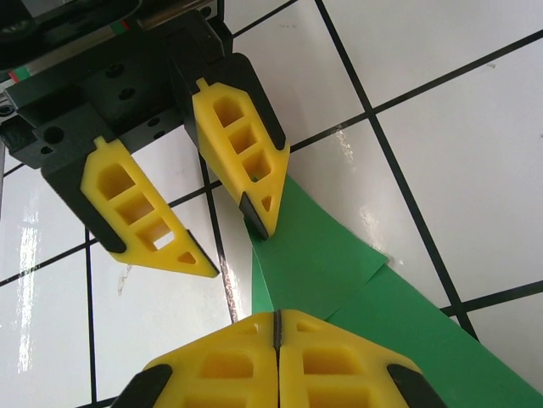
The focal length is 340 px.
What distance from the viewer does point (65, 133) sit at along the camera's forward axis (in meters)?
0.111

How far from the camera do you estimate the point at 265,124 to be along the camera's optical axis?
0.131 meters

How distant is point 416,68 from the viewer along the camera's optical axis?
168 mm

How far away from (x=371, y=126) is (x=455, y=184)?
0.049 m

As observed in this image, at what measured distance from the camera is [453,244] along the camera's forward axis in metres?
0.141

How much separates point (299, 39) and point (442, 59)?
0.274 feet

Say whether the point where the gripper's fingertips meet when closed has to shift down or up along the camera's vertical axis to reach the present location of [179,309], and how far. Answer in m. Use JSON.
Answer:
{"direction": "down", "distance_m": 0.022}

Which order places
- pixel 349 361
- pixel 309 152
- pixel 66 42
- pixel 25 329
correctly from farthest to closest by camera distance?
pixel 25 329 → pixel 309 152 → pixel 66 42 → pixel 349 361

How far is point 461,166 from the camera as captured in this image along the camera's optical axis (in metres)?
0.147

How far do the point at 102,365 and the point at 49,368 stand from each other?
0.151 ft

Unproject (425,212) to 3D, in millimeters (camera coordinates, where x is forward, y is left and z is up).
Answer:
(148, -69, -2)

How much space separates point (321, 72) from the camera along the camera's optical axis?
0.623 feet

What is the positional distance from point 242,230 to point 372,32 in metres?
0.130

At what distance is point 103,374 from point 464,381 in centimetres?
18.8

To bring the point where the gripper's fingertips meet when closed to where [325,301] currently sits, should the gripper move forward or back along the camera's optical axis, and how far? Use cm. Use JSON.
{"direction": "forward", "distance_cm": 5.5}

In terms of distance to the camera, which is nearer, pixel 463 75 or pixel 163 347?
pixel 463 75

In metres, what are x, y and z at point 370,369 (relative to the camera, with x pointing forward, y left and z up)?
(0.061, -0.018, -0.030)

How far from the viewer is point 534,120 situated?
0.461ft

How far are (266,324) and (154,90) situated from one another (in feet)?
0.357

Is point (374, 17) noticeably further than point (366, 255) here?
Yes

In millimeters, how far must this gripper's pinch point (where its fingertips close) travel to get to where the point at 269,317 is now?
10

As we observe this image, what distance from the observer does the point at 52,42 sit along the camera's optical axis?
0.355 feet

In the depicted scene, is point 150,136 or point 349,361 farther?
point 150,136

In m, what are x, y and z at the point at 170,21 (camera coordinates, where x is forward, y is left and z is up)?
(0.120, 0.036, 0.067)

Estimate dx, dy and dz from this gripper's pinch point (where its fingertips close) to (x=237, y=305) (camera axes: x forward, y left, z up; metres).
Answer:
(0.080, 0.019, -0.016)

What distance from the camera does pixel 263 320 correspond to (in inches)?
3.30

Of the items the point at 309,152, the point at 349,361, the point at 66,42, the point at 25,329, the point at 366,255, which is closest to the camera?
the point at 349,361
